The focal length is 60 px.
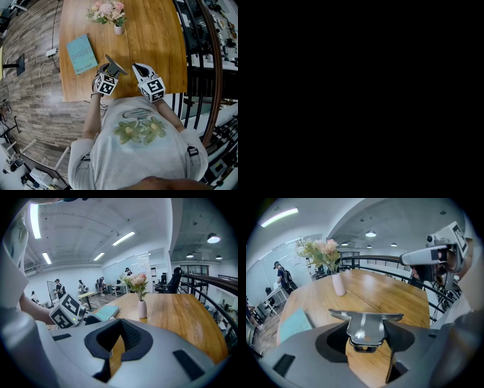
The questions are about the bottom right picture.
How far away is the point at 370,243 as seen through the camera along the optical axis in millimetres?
4064

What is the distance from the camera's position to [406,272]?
12.016ft

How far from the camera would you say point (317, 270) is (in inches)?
112.76

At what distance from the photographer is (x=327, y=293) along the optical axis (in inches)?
13.07

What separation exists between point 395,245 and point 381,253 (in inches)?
60.41

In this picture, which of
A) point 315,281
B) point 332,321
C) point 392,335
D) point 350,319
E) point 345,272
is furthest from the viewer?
point 345,272

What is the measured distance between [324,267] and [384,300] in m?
3.64

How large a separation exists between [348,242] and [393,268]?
4.33 metres

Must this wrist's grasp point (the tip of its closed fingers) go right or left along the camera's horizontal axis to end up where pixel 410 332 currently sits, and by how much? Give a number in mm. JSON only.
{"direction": "right", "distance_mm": 33}

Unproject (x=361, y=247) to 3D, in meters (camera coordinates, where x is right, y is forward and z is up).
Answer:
(-0.273, 4.246, 4.104)

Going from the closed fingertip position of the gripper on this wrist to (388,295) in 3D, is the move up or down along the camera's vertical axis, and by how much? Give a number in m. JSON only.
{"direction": "up", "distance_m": 0.038}

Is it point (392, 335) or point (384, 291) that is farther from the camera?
point (384, 291)

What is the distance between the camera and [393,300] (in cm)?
28.3

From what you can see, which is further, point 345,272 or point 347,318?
point 345,272

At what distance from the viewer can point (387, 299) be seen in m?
0.29

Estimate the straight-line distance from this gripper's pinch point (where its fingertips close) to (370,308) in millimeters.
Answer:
138

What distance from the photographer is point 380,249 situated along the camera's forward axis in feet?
13.84

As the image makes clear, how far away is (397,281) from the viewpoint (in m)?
0.49

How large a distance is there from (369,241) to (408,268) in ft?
13.46

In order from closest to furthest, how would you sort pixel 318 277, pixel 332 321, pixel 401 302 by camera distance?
pixel 332 321 → pixel 401 302 → pixel 318 277

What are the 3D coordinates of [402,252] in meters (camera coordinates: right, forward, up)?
(3.030, 3.440, 3.282)

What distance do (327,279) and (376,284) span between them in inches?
19.83

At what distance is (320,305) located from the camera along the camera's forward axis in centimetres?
24.7

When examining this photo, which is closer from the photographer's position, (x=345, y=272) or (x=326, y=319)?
(x=326, y=319)

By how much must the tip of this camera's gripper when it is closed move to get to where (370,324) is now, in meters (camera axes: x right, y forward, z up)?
(0.001, -0.027, 0.001)

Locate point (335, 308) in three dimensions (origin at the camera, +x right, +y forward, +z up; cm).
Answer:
(-13.7, 23.9, -7.1)

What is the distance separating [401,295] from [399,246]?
17.352ft
